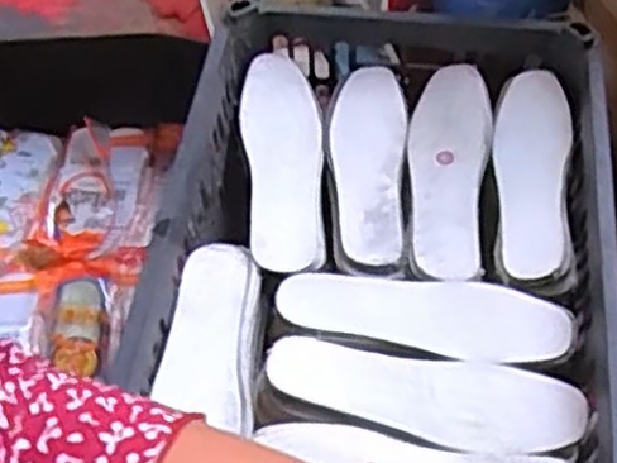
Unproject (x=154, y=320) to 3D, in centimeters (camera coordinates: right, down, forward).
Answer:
(-11.5, 6.6, 68.7)

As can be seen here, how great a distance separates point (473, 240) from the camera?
76.7 cm

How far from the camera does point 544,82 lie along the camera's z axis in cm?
84.4

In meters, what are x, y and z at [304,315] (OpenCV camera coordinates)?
(-0.003, 0.066, 0.720)

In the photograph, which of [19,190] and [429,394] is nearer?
[429,394]

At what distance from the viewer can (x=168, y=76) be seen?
3.410 feet

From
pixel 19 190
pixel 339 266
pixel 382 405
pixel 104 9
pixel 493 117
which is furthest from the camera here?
pixel 104 9

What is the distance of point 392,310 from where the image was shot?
2.363 ft

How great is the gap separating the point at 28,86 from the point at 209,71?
0.299m

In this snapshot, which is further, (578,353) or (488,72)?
(488,72)

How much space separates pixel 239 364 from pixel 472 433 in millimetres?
178

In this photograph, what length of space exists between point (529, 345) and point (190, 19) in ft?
2.523

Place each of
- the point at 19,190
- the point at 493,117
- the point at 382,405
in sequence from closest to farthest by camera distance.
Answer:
the point at 382,405
the point at 493,117
the point at 19,190

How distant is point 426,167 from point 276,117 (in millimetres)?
146

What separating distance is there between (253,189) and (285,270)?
8.7 cm

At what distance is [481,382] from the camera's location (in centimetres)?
67.0

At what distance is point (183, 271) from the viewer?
2.405ft

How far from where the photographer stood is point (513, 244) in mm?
753

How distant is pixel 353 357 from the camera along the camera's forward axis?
27.40 inches

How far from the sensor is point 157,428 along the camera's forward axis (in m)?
0.309

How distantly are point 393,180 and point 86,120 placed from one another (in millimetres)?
435

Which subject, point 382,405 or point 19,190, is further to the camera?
point 19,190

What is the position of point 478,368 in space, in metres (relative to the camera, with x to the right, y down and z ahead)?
(0.126, 0.101, 0.677)
